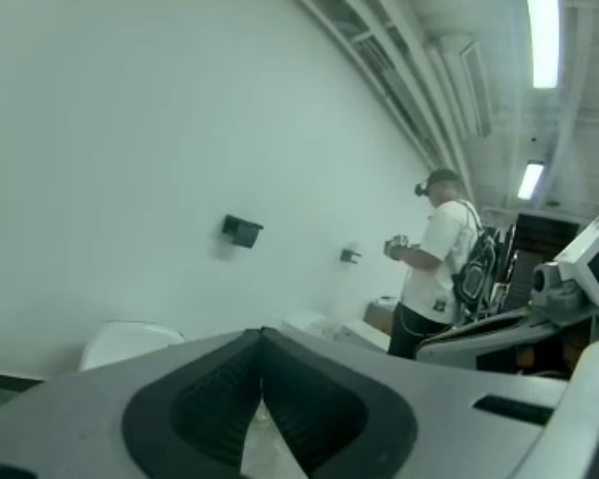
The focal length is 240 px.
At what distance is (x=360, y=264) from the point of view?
2267 mm

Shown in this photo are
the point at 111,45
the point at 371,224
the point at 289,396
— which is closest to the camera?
the point at 289,396

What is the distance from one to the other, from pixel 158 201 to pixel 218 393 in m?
1.04

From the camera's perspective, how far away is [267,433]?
119.3 centimetres

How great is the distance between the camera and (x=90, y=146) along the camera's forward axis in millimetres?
660

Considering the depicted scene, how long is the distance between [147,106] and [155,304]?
0.91 m

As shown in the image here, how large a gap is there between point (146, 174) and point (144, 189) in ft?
0.20

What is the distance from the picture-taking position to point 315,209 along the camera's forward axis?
1.65 meters

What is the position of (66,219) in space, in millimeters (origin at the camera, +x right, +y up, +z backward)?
(-879, 53, -662)

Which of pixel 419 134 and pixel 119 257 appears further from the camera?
pixel 419 134

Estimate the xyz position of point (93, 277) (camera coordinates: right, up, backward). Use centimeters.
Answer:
(-84.1, -18.3, -78.5)

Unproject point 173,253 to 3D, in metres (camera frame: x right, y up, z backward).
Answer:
(-0.577, -0.074, -1.022)

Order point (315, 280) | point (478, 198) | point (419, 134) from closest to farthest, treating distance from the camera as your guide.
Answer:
point (315, 280)
point (419, 134)
point (478, 198)

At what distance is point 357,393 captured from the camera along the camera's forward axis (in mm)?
62

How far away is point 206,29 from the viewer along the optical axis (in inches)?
32.87

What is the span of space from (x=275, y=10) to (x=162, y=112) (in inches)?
37.94

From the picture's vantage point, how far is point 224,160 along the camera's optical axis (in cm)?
109.2

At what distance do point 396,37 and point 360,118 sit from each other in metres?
0.67

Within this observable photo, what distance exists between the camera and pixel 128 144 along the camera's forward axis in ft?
2.51

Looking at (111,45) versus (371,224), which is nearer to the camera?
(111,45)

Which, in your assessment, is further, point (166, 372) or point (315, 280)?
point (315, 280)

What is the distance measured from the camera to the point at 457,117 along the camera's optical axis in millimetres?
2050

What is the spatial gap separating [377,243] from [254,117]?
5.777 feet
